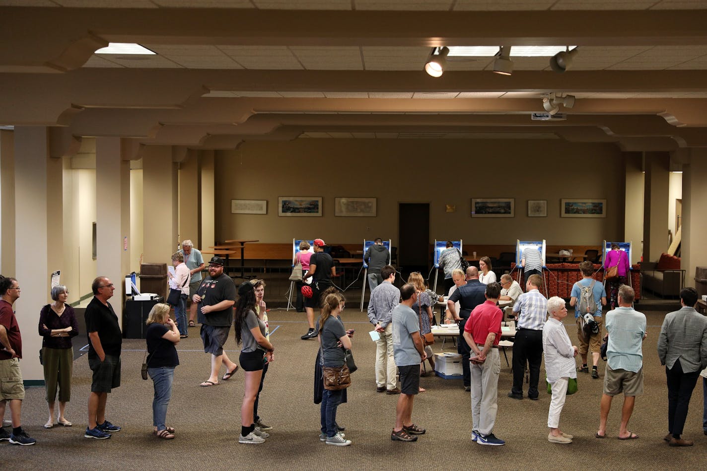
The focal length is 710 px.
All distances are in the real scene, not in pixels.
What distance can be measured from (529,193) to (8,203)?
47.1 ft

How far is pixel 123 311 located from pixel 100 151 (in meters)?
2.78

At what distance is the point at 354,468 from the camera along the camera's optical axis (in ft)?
20.5

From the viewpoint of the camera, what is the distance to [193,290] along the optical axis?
541 inches

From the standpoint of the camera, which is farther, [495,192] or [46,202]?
[495,192]

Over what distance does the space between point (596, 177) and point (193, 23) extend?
1762 centimetres

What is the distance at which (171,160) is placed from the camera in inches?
599

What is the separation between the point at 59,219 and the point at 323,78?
4.05 meters

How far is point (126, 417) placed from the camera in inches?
302

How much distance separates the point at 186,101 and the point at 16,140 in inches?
94.4

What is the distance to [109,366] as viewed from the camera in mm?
6895

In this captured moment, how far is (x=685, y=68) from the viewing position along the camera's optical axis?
8547 mm

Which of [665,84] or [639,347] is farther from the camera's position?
[665,84]

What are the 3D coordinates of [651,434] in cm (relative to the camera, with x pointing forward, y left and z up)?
(721, -303, -202)

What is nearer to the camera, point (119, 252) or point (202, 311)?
point (202, 311)

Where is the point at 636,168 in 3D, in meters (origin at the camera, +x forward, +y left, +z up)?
(20.59, -8.22, 1.95)

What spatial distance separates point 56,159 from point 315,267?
4.49 metres

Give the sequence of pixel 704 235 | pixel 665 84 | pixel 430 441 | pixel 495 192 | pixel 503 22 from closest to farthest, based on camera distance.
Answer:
1. pixel 503 22
2. pixel 430 441
3. pixel 665 84
4. pixel 704 235
5. pixel 495 192

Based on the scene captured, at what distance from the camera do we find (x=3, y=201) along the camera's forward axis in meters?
13.1

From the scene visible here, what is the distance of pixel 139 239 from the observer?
21234 millimetres

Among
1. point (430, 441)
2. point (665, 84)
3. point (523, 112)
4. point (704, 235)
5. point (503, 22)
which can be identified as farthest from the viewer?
point (704, 235)

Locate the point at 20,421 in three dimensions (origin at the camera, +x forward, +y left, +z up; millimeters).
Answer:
(6996, 3291, -1838)

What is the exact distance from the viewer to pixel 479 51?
7562mm
